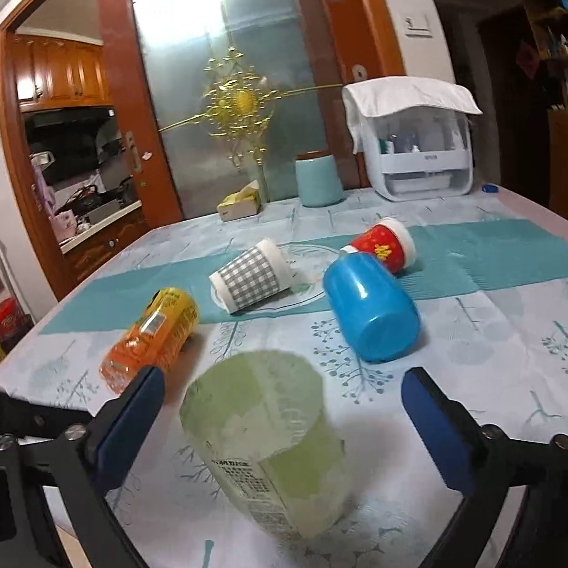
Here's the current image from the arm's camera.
With the gripper opened to 5 in, will the blue cup at (x=378, y=318) fit between the fingers?
Answer: yes
How far is the blue cup at (x=378, y=318) from the red cup at (x=389, y=240)? (Unit: inches)
Answer: 5.9 in
